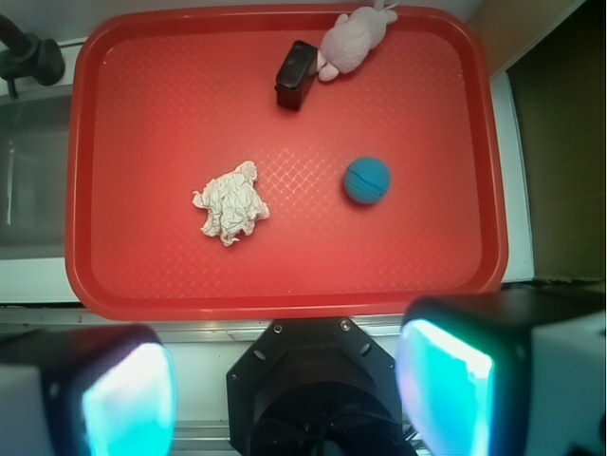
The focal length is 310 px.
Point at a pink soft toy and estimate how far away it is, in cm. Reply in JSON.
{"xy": [353, 43], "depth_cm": 26.4}
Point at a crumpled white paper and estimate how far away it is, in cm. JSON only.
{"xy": [229, 201], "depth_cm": 24.4}
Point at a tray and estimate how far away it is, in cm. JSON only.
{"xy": [124, 114], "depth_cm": 28.8}
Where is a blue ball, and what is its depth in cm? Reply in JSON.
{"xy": [367, 180], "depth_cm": 25.1}
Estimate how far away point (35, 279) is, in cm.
27.3
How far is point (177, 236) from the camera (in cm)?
27.9
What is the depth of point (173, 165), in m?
0.286
